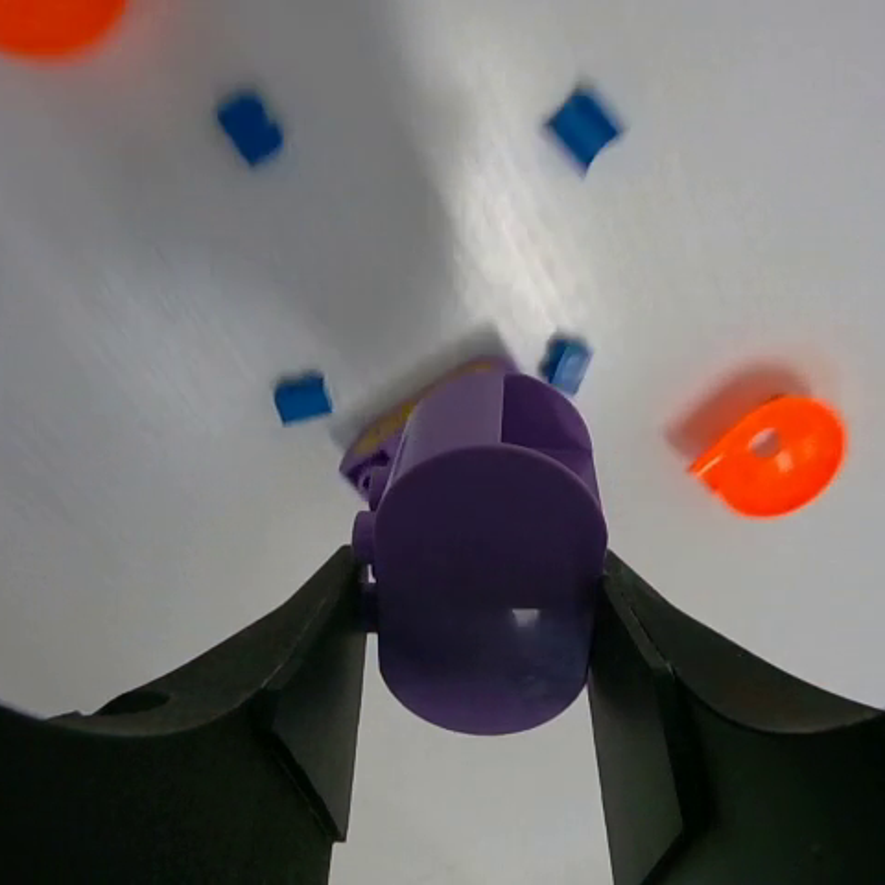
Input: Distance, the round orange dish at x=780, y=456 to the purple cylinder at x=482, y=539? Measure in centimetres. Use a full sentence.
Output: From the round orange dish at x=780, y=456 to the purple cylinder at x=482, y=539 it is 18.4 centimeters.
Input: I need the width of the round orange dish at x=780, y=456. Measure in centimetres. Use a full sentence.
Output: Width-wise, the round orange dish at x=780, y=456 comes in at 4.5 centimeters.
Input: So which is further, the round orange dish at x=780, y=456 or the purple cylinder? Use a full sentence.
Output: Seen from the camera, of the round orange dish at x=780, y=456 and the purple cylinder the further one is the round orange dish.
